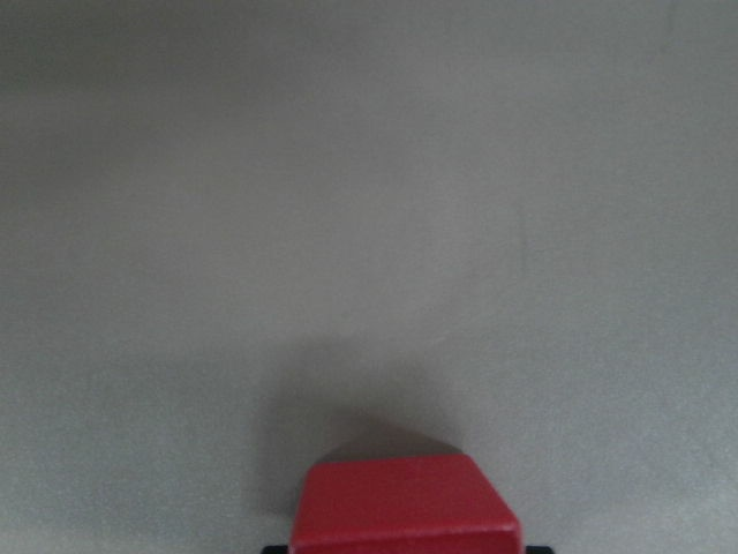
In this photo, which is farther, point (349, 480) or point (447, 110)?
point (447, 110)

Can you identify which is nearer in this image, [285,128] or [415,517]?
[415,517]

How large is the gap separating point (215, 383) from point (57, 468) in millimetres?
53

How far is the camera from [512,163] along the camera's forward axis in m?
0.169

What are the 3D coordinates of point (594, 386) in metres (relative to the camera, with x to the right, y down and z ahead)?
(0.070, 0.033, 0.168)

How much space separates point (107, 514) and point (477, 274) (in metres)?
0.134

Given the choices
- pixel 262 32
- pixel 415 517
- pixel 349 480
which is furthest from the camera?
pixel 262 32

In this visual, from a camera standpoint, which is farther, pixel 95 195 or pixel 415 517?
pixel 95 195

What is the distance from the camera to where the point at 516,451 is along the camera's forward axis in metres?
0.166

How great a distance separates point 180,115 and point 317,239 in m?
0.056

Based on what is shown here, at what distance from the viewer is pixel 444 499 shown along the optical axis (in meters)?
0.129

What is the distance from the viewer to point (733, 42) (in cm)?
17.3

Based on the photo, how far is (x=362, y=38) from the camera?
0.550ft

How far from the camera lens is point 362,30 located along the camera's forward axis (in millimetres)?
168

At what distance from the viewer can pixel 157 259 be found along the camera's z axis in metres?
0.163

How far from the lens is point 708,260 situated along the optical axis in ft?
0.560

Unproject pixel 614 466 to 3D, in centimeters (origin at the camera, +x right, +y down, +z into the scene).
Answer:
(7.6, 5.8, 16.8)

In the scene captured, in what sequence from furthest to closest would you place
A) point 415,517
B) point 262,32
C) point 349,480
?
point 262,32 > point 349,480 > point 415,517

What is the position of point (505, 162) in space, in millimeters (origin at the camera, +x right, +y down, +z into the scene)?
(43, -37, 169)

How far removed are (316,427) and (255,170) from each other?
81mm

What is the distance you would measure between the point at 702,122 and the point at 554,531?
0.138 meters

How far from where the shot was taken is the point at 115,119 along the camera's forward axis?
164 millimetres

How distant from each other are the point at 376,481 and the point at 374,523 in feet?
0.084
